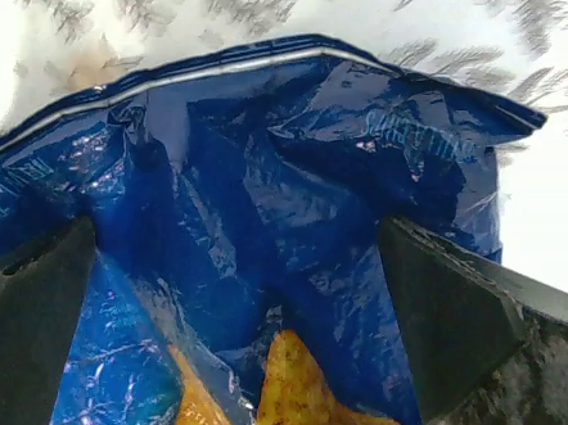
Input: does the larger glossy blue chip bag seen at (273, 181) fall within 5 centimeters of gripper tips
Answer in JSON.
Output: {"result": true}
